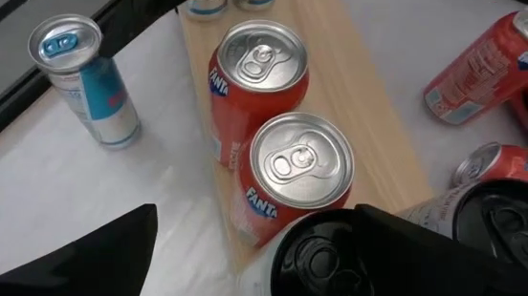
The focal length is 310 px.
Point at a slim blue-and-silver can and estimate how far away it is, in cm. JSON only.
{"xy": [65, 39], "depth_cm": 22.3}
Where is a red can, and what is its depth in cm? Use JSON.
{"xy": [258, 74], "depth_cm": 17.6}
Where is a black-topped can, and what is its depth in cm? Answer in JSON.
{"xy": [305, 287], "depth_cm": 10.4}
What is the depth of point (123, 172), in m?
0.325
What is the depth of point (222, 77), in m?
0.179
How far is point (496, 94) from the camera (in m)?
0.301
